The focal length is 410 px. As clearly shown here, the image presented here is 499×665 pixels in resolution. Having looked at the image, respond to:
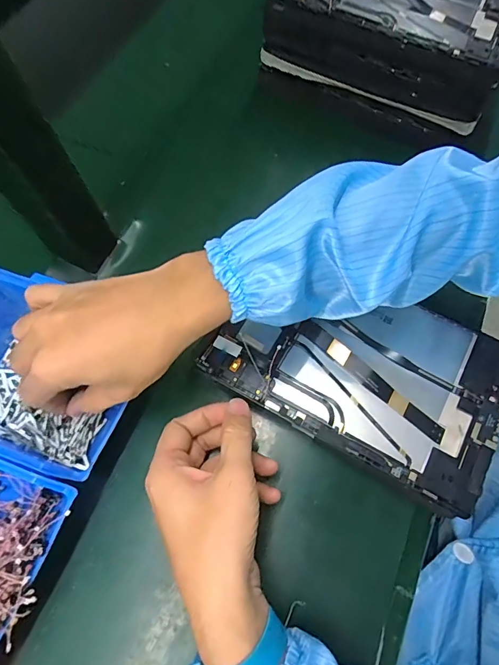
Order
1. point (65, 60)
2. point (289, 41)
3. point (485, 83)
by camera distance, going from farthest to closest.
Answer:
1. point (65, 60)
2. point (289, 41)
3. point (485, 83)

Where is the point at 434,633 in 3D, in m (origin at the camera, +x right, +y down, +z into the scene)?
(0.178, 0.291, 0.366)

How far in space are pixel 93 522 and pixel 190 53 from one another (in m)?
1.455

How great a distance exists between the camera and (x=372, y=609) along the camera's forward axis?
11.07 inches

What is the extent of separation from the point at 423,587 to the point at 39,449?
0.364 meters

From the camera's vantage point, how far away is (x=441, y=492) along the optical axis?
0.287 metres

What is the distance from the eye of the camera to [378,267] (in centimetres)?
26.8

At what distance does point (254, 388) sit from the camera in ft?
1.074

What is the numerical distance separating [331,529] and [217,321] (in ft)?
0.603

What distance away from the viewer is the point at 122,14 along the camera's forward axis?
1310 mm

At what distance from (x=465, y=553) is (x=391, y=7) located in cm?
52.3

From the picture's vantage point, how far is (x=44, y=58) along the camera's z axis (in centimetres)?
130.4

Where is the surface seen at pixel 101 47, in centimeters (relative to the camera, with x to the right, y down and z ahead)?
(-45.5, -88.7, 135.7)

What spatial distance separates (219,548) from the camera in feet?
0.752

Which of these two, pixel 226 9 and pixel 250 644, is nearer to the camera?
pixel 250 644

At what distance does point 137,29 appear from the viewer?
52.56 inches

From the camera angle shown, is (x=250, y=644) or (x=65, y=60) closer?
(x=250, y=644)

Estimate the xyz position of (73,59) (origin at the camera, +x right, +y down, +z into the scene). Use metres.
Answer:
(-0.544, -0.853, 1.366)

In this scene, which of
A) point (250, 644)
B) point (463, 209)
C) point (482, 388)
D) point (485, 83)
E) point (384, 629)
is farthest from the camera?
point (485, 83)

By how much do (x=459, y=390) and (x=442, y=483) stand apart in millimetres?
76

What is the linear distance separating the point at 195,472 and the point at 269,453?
0.083 meters

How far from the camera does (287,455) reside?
0.329 metres

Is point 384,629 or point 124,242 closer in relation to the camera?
point 384,629
